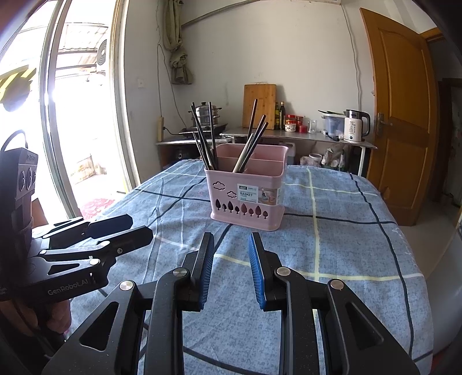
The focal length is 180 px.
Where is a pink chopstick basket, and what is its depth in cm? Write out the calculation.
Location: (247, 198)
Opposite edges: (207, 183), (282, 188)
Size in the image = sqrt((282 - 207)^2 + (188 - 183)^2) = 75 px
Real size ≈ 14.1 cm
Depth = focal length * real size / size in the image = 180 * 14.1 / 75 = 33.8 cm
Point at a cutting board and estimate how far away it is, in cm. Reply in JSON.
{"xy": [262, 91], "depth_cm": 142.7}
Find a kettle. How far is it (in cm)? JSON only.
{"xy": [353, 134], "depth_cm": 97.0}
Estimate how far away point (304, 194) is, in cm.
43.8
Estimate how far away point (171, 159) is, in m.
1.688
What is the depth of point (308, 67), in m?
1.199
